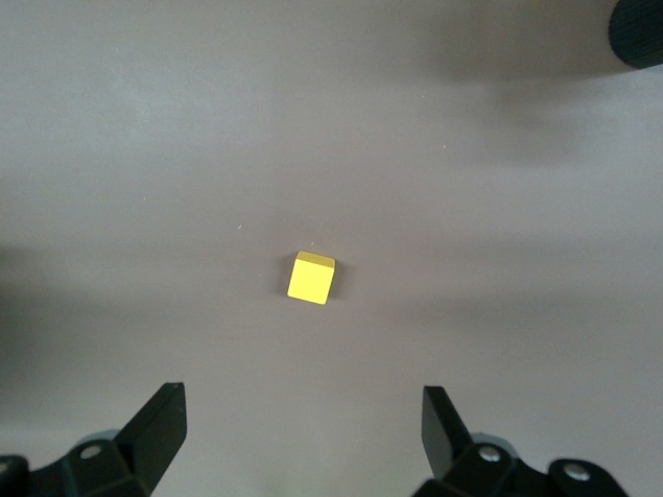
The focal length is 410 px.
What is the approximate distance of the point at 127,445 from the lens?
0.371 ft

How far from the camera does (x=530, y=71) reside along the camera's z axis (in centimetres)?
48.9

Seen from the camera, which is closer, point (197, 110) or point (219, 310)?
point (197, 110)

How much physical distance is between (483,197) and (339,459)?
0.440 metres

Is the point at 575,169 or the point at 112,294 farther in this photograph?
the point at 112,294

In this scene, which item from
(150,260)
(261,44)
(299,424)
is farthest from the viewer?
(299,424)

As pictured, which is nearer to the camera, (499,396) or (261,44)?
(261,44)

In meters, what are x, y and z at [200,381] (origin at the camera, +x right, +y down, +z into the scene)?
(-0.191, 0.195, 0.591)

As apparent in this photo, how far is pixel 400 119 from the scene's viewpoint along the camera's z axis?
1.657 ft

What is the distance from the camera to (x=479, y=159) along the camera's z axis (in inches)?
20.19

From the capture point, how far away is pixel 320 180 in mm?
524

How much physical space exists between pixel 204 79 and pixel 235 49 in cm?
5.4

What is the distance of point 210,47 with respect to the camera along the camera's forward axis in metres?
0.493

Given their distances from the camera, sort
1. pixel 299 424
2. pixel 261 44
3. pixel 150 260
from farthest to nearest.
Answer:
1. pixel 299 424
2. pixel 150 260
3. pixel 261 44

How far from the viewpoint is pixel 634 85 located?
49.0 centimetres

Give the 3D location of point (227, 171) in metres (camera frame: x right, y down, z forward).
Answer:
(-0.135, -0.100, 0.525)

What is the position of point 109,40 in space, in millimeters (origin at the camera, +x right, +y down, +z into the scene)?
(-273, -256, 495)

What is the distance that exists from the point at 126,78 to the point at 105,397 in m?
0.453

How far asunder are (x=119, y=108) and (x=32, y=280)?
0.274 metres

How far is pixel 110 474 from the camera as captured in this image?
10.0 cm

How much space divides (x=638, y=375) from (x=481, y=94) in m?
0.457

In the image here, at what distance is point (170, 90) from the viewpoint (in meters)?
0.505

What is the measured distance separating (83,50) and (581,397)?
2.686 feet
